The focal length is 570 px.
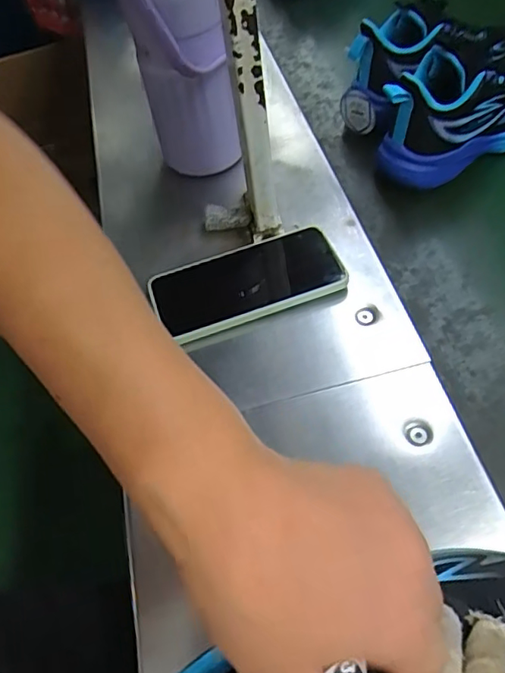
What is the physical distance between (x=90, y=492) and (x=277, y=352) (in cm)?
119.5

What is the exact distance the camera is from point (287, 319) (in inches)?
18.70

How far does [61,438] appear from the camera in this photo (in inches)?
59.05

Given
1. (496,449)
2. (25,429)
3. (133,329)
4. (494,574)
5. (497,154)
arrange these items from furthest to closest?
1. (25,429)
2. (497,154)
3. (496,449)
4. (494,574)
5. (133,329)

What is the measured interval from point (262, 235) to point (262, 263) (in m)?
0.041

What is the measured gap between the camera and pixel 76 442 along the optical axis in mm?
1497

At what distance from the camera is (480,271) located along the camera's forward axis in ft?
1.622

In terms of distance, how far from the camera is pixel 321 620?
17.6 centimetres

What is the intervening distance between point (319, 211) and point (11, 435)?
1207 mm

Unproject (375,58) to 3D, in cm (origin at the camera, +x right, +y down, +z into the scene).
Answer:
(13.0, -29.3, 58.1)

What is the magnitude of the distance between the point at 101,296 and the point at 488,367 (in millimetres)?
342

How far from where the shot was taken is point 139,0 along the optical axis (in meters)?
0.451

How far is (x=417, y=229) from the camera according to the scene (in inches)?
21.44

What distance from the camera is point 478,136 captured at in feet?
1.800

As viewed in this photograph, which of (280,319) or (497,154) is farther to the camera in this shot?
(497,154)

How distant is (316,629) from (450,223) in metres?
0.452

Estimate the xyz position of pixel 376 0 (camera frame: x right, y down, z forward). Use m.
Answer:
(0.196, -0.532, 0.869)

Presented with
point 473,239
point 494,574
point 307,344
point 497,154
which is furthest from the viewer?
point 497,154

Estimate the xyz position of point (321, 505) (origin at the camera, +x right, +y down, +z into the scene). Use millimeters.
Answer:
(23, 57, 192)

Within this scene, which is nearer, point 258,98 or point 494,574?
point 494,574

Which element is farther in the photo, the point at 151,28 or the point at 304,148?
the point at 304,148

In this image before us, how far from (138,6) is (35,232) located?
35.6 centimetres

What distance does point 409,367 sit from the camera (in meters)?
0.428
